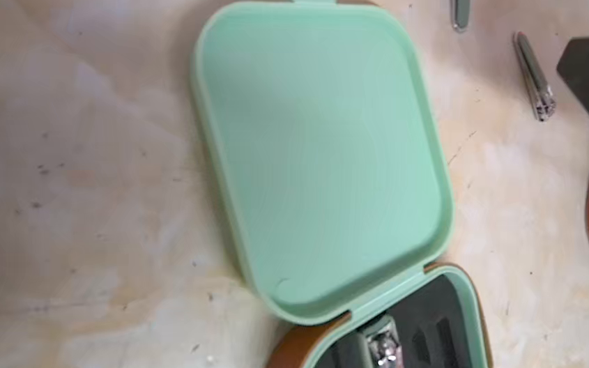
<question>Compare the depth of the spot at pixel (367, 94) and the spot at pixel (568, 207); which is closer to the camera?</question>
<answer>It's the spot at pixel (367, 94).</answer>
